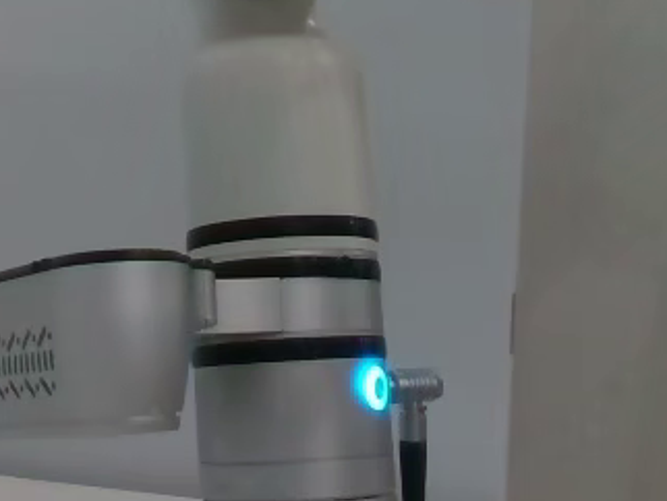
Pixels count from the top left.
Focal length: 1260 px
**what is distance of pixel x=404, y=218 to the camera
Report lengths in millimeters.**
~843 millimeters

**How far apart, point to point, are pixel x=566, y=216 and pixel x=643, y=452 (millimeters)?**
~381 millimeters

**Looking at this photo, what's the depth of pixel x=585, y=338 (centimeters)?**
~197.7 centimeters

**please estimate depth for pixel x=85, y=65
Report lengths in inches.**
~32.9 inches

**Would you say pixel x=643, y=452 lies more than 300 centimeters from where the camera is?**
no

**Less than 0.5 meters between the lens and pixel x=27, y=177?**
no

